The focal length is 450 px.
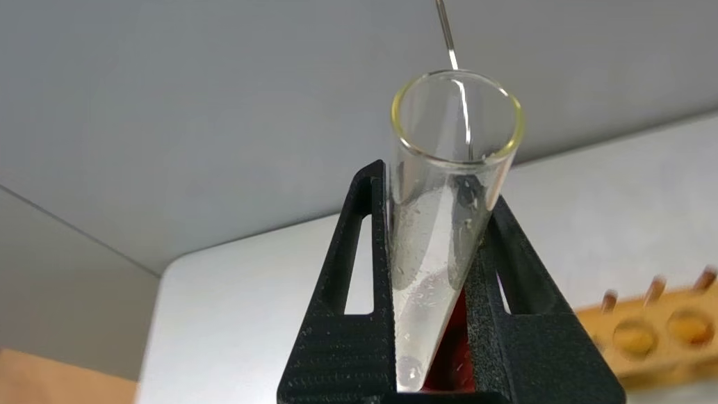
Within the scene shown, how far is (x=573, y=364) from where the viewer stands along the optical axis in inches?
2.76

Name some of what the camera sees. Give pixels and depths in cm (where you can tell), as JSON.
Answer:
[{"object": "clear tube", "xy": [445, 208]}, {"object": "rack", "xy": [691, 326], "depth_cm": 24.4}]

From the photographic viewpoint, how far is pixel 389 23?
315mm

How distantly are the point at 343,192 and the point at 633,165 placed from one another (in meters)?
0.277

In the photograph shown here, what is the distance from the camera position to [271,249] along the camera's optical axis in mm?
497

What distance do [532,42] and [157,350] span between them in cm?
46.4

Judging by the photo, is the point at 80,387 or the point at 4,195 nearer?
the point at 4,195

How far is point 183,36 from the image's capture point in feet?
1.031

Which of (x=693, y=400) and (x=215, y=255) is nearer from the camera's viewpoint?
(x=693, y=400)

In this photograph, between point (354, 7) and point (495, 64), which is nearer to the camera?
point (354, 7)

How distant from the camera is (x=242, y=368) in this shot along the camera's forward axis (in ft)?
1.418

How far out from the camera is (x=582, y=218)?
0.386m

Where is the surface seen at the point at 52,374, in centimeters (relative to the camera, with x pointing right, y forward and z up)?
(-105.9, 160.9, -59.6)

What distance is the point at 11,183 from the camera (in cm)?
42.5

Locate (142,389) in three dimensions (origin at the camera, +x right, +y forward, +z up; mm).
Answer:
(-217, 462, -188)

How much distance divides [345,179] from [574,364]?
0.386 meters

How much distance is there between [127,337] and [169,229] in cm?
34.9

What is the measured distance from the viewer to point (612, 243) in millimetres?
366
